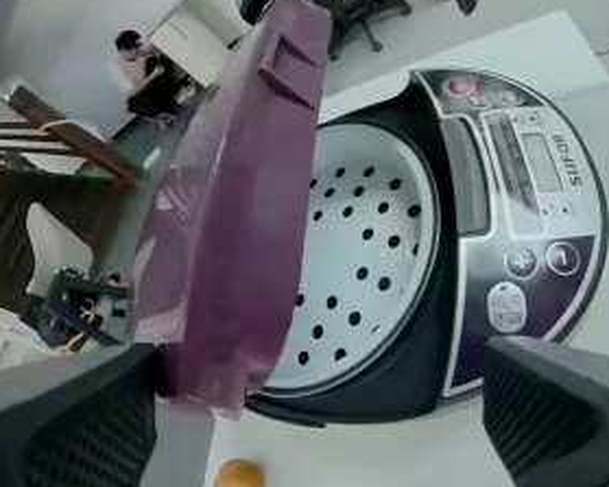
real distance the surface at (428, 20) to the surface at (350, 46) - 0.61 m
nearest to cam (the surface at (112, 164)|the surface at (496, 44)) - the surface at (496, 44)
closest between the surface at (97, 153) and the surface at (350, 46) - the surface at (350, 46)
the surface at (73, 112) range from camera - 3.85 m
